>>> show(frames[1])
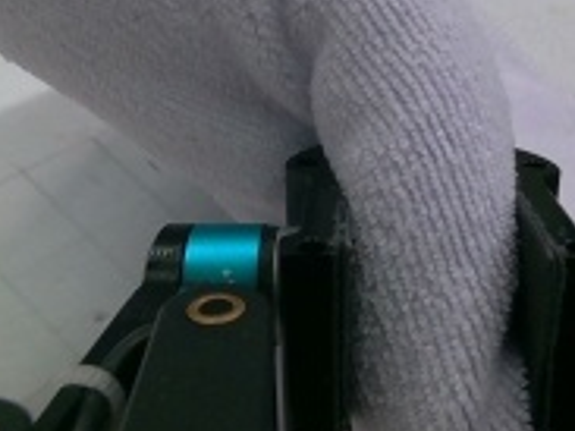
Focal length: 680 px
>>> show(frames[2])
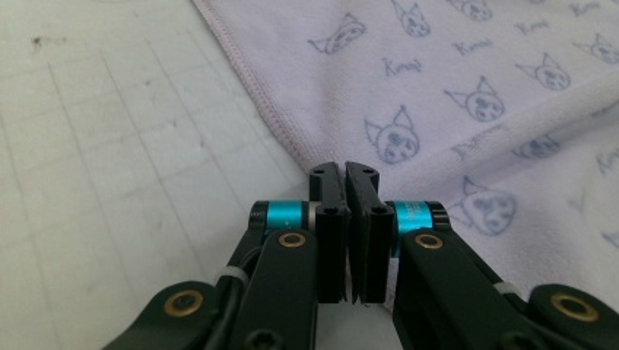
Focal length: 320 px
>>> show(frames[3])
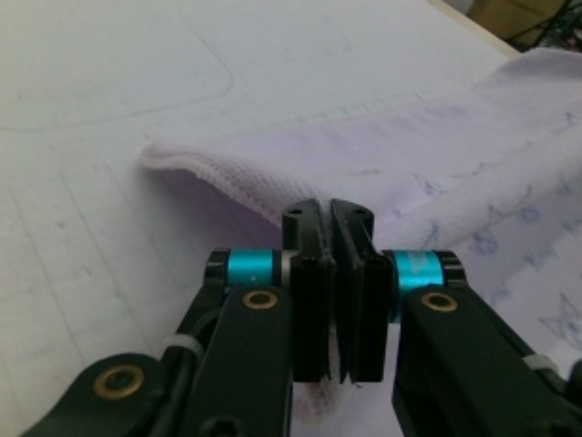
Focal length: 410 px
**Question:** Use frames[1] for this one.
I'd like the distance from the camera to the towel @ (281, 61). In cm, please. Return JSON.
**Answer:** {"answer_cm": 9.4}

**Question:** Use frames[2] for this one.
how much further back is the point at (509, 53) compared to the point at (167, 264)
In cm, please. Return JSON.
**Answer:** {"answer_cm": 8.1}

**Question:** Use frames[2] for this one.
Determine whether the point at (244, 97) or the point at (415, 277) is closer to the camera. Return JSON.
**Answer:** {"answer": "point at (415, 277)"}

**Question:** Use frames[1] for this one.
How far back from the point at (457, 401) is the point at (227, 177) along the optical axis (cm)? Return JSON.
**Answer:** {"answer_cm": 3.7}

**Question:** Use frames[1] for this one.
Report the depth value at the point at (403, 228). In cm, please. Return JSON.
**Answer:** {"answer_cm": 8.3}

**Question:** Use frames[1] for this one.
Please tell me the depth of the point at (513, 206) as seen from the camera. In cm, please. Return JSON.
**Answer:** {"answer_cm": 8.5}

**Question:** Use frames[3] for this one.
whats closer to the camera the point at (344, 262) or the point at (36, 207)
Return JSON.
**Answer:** {"answer": "point at (344, 262)"}

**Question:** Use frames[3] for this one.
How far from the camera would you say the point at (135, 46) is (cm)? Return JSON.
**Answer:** {"answer_cm": 25.6}

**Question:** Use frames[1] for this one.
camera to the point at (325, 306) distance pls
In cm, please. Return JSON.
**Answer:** {"answer_cm": 7.6}

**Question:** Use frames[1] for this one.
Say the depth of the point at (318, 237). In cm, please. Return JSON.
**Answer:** {"answer_cm": 7.8}

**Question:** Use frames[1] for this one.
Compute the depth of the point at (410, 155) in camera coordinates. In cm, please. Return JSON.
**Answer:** {"answer_cm": 8.4}

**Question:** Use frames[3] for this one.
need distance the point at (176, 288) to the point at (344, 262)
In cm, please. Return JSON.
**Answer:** {"answer_cm": 9.2}

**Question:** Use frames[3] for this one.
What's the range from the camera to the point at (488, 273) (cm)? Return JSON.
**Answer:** {"answer_cm": 21.5}

